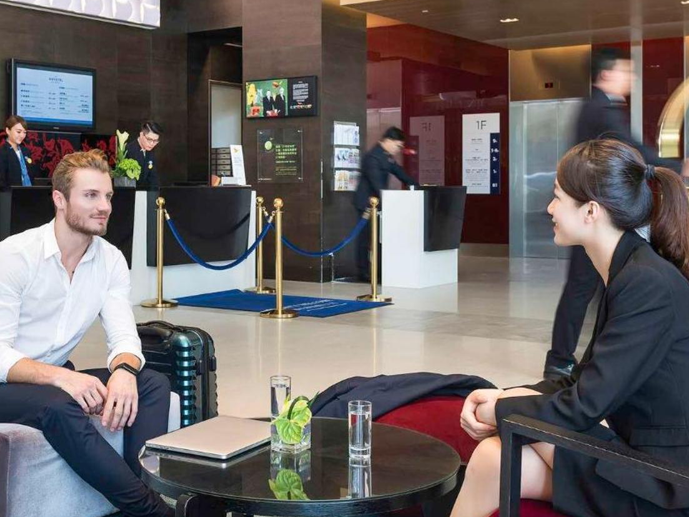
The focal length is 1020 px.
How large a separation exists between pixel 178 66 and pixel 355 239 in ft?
10.00

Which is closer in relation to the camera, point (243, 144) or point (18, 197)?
point (18, 197)

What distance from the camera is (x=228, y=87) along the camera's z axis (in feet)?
40.8

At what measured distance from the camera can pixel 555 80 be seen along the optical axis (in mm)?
14203

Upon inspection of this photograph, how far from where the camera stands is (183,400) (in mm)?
3526

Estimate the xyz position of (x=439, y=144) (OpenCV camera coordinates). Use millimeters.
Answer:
(1363, -1651, 14941)

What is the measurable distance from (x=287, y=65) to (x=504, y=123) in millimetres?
4830

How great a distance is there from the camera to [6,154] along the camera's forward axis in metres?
8.26

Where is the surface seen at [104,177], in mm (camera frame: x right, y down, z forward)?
(-742, -249, 3104)

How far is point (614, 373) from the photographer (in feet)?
6.87

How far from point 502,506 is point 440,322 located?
225 inches

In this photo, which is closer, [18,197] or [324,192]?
[18,197]

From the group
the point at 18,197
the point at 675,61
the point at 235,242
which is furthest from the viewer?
the point at 675,61

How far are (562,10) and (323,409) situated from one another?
329 inches

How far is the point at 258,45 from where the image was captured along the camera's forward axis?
10.9 meters

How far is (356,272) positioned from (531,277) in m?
2.05

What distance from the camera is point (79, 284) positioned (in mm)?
3167

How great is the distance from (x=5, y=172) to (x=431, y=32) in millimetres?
7676

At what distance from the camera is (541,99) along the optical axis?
14.3 meters

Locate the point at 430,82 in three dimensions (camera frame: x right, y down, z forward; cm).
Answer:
(122, -250, 1465)

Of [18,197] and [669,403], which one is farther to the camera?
[18,197]

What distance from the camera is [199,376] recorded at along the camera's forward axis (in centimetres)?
356

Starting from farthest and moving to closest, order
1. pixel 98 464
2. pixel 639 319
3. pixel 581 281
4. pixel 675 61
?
pixel 675 61, pixel 581 281, pixel 98 464, pixel 639 319
